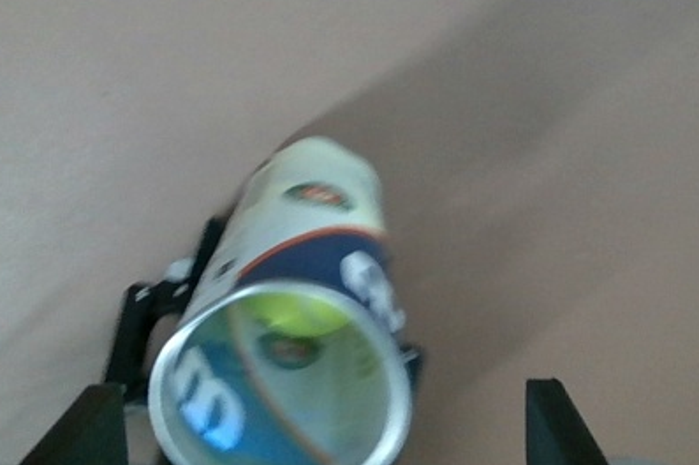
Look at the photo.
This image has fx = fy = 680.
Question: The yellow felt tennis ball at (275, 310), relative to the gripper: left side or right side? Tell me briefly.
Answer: I'd say left.

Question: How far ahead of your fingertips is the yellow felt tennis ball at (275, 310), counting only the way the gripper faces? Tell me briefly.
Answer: I'd say 3.2in.

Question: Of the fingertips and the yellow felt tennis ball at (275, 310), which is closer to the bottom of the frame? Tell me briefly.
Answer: The fingertips are nearer the bottom of the frame than the yellow felt tennis ball at (275, 310).

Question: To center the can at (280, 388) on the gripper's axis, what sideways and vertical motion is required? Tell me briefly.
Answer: It's 0.8in left and 1.4in down.

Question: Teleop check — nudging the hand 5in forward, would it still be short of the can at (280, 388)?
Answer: no

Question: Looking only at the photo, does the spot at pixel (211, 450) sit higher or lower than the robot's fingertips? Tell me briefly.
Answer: In the photo, the spot at pixel (211, 450) appears lower than the robot's fingertips.

